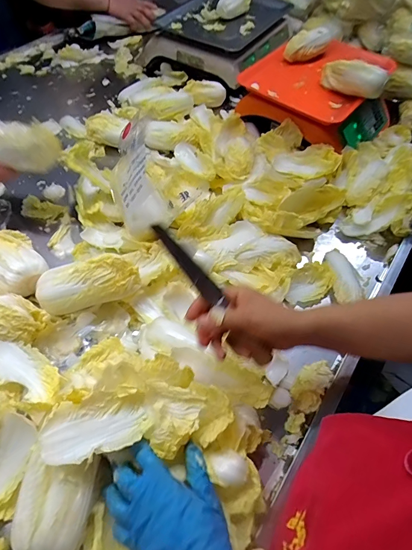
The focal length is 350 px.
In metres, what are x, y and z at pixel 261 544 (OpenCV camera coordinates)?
(0.060, 0.290, 0.373)

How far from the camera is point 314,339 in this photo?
38.5 centimetres

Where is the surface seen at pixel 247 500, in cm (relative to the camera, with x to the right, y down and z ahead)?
(4.5, 24.1, 37.1)

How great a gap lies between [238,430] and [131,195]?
1.179 feet

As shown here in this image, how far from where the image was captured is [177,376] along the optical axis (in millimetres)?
407

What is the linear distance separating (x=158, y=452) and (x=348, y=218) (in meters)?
0.493

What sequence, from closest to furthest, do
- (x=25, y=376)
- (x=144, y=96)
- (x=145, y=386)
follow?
1. (x=145, y=386)
2. (x=25, y=376)
3. (x=144, y=96)

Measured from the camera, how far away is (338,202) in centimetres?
62.4

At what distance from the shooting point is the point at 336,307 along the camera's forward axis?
0.386 m

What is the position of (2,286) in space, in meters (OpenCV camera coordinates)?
(-0.284, 0.016, 0.484)

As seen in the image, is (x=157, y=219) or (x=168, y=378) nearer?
(x=168, y=378)

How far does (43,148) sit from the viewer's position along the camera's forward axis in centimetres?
51.4

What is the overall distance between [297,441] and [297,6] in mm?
995

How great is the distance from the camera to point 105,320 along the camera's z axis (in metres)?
0.502

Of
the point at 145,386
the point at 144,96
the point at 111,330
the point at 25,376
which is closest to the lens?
the point at 145,386

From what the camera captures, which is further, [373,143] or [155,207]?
[373,143]

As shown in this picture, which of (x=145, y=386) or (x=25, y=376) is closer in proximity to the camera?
(x=145, y=386)

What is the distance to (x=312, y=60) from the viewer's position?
2.288 feet

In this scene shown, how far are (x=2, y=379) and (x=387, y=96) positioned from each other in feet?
2.793

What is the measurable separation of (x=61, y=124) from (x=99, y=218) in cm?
30.3

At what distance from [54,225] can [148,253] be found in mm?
195

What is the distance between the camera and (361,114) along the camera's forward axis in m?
0.640

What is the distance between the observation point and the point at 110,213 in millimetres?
582
